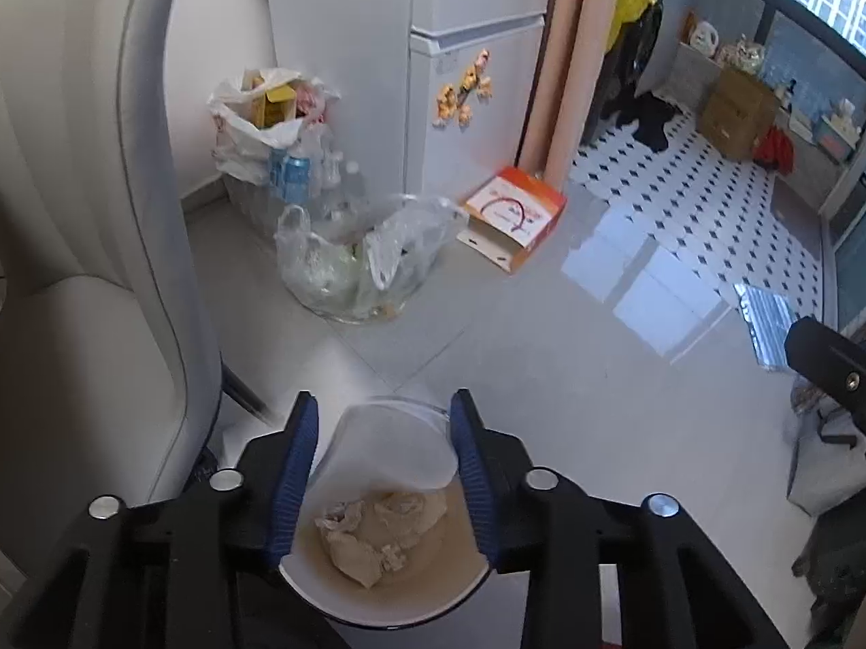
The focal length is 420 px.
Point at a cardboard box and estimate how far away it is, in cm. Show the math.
Position in the image: (515, 209)
Edges: (474, 192), (543, 239)
Apparent size = √((543 - 474)² + (239 - 192)²) = 83 px
Physical size ≈ 21.7 cm
Depth = focal length · physical size / apparent size = 420 · 21.7 / 83 = 109.8 cm
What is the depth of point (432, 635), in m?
0.570
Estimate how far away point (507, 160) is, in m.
1.134
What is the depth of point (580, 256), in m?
1.101
